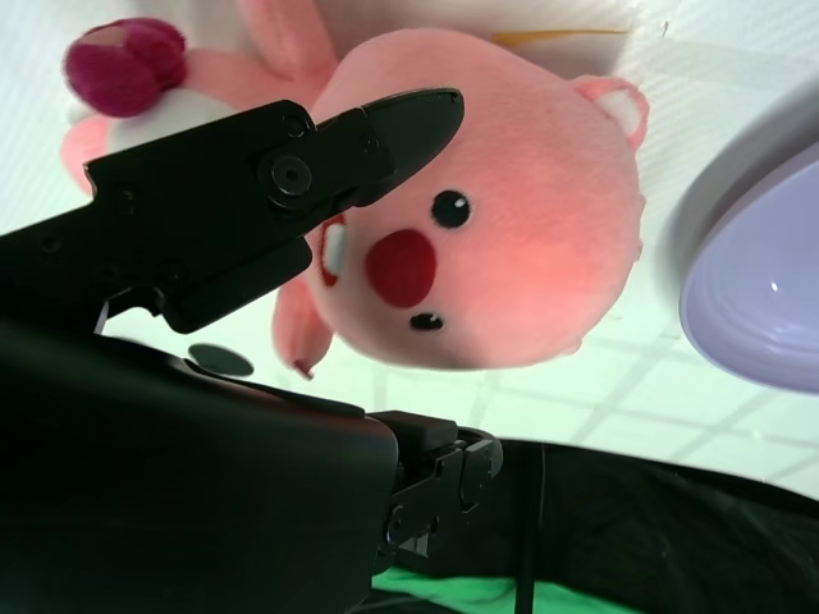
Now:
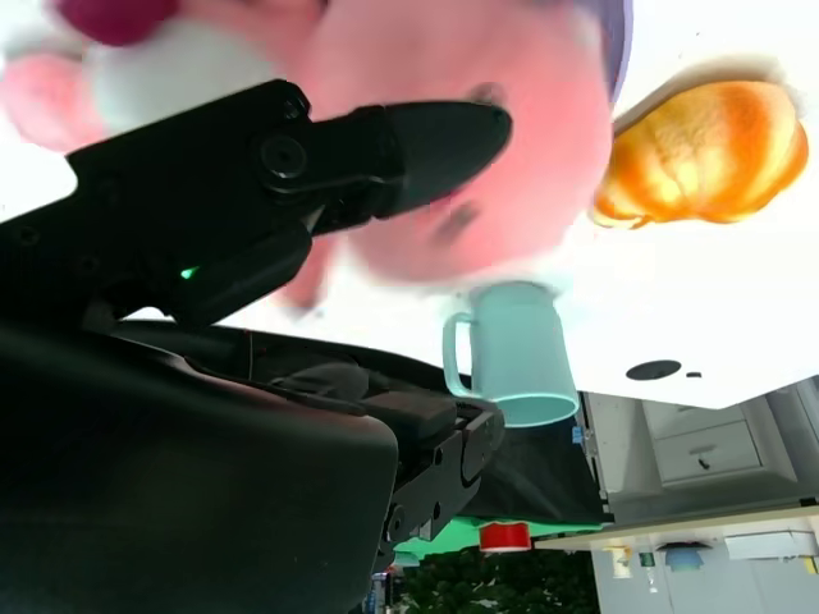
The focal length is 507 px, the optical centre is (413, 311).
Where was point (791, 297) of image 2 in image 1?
out of view
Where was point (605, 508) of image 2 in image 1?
out of view
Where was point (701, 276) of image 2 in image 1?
out of view
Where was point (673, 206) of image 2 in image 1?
out of view
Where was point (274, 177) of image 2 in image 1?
on the gripper
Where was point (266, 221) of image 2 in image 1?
on the gripper
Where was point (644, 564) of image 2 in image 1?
out of view
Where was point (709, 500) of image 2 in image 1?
out of view
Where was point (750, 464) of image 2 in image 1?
out of view
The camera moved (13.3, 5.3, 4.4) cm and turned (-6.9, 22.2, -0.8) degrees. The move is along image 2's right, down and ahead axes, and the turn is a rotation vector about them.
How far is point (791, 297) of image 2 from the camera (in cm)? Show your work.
In image 1: out of view, so can't triangulate
Estimated depth ≈ 40.4 cm
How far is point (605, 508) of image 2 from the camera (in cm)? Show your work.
In image 1: out of view, so can't triangulate
Estimated depth ≈ 98.3 cm
